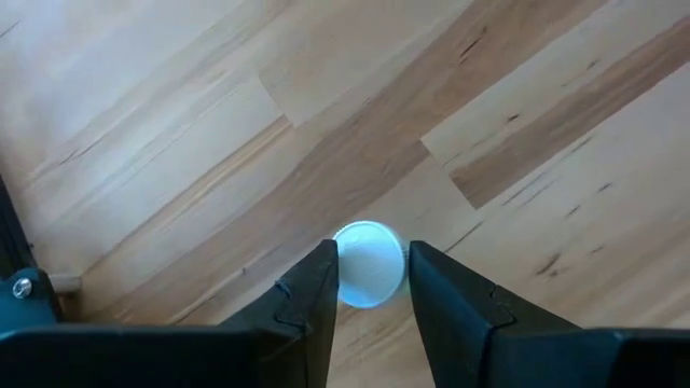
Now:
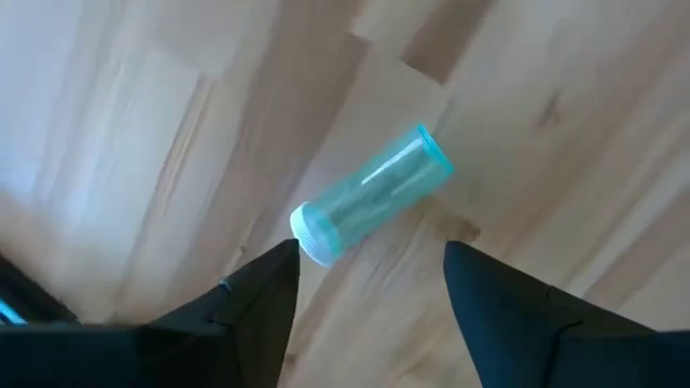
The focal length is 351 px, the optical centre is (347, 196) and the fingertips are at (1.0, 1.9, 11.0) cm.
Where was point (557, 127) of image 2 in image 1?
[553, 281]
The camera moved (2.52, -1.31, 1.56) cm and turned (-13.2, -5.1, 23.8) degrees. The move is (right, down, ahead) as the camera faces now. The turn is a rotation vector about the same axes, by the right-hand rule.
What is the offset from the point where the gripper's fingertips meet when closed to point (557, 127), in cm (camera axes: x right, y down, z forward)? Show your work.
Same point in image 1: (553, 281)
Lens distortion: small
Corrected for the turn = (553, 281) rotated by (13.2, 5.1, -23.8) degrees = (598, 102)
Shift in x = 598 - 557 = 41 px
Pixels from centre = 598 - 347 = 251 px
Depth = (focal length × move right - pixels from centre × move ahead) / shift = (351 × 2.52 - 251 × 1.56) / 41 = (884.52 - 391.56) / 41 = 492.96 / 41 = 12.0 cm
Right of the camera = (x - centre x) × depth / focal length = (557 - 347) × 12.0 / 351 = 7.2 cm
Down from the camera = (y - centre y) × depth / focal length = (127 - 196) × 12.0 / 351 = -2.4 cm
Offset = (right, down, depth) - fingertips = (7.2, -2.4, 12.0) - (1.0, 1.9, 11.0) = (6.2, -4.3, 1.0) cm
Between the fingers? no
